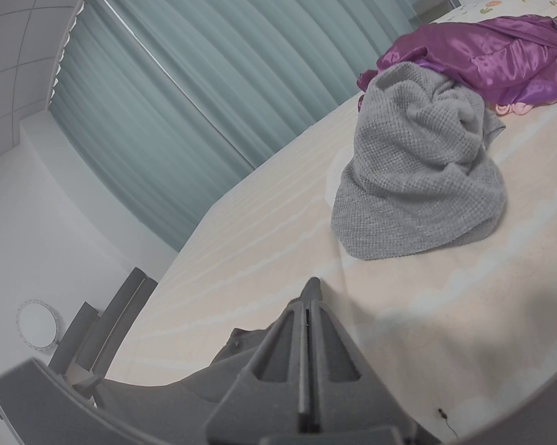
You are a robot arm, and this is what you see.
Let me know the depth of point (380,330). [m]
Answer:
approximately 0.12 meters
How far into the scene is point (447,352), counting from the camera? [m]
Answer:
approximately 0.08 meters
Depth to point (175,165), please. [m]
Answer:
approximately 1.72 meters
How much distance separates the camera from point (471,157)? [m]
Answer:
approximately 0.10 meters
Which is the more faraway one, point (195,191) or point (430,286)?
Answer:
point (195,191)
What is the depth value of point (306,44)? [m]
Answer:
approximately 0.96 meters
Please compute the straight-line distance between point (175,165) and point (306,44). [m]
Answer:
approximately 1.50 meters
